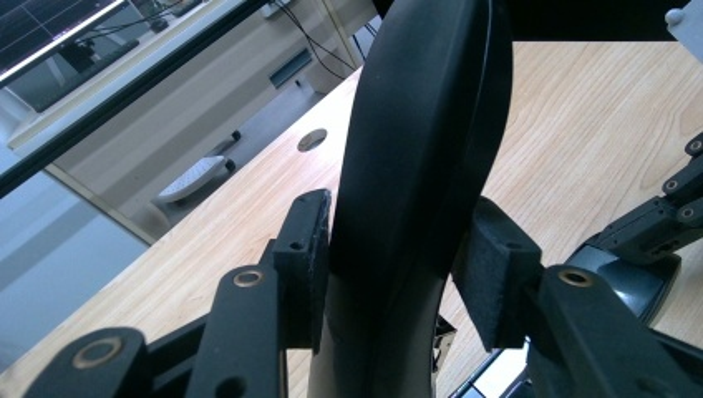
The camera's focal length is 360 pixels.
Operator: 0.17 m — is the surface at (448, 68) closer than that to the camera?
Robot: yes
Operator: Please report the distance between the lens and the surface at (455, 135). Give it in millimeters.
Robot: 74 mm
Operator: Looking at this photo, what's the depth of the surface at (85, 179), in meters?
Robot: 1.222 m
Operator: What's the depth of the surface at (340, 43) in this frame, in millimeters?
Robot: 1585 mm
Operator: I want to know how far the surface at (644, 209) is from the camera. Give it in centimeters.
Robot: 18.8 cm
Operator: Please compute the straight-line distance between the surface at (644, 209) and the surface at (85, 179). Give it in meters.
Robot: 1.486 m
